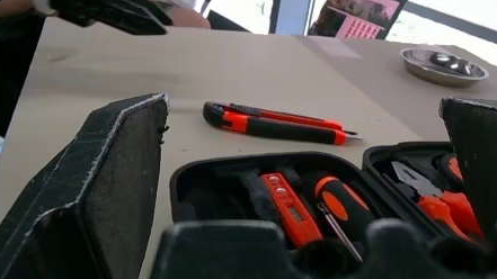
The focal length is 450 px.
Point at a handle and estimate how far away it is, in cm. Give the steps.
Location: (351, 210)
Edges: (335, 218), (359, 198)
Apparent span = √((359 - 335)² + (218 - 198)²) = 31 px
Real span ≈ 2.1 cm
Distance from the camera = focal length · real span / apparent span = 450 · 2.1 / 31 = 30.5 cm
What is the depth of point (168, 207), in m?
0.304
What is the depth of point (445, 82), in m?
0.660
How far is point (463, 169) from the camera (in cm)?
9.5
